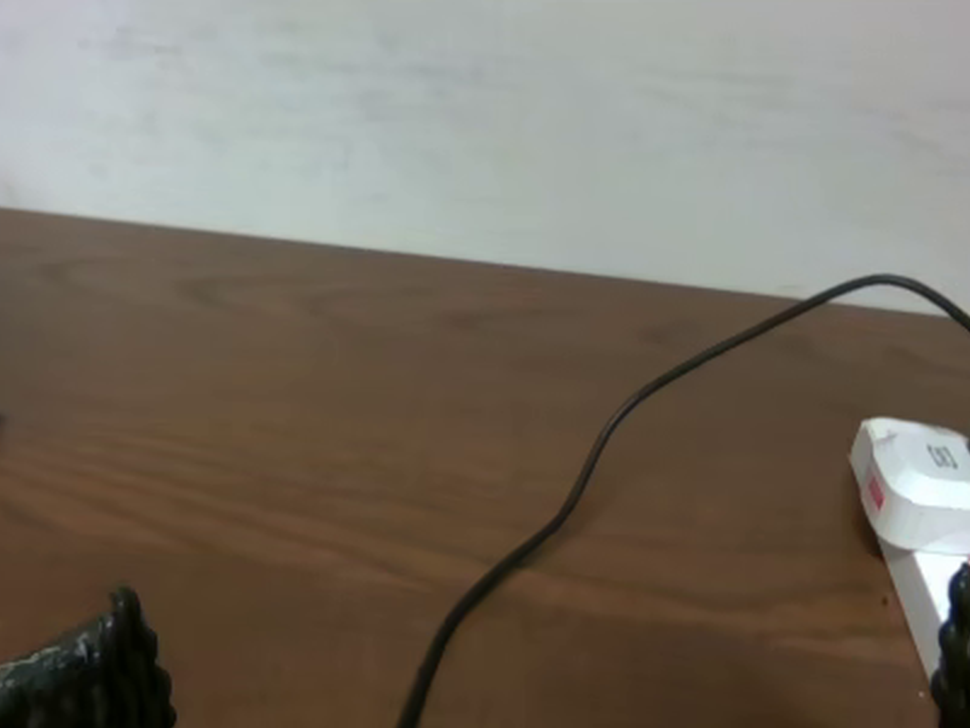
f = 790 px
Q: Forward gap along the approach axis between gripper tips and the white plug at [954, 501]? Round it.
A: 19 cm.
Q: The white plug at [954, 501] sideways from the fingers: how far? Round it.
A: Right 17 cm.
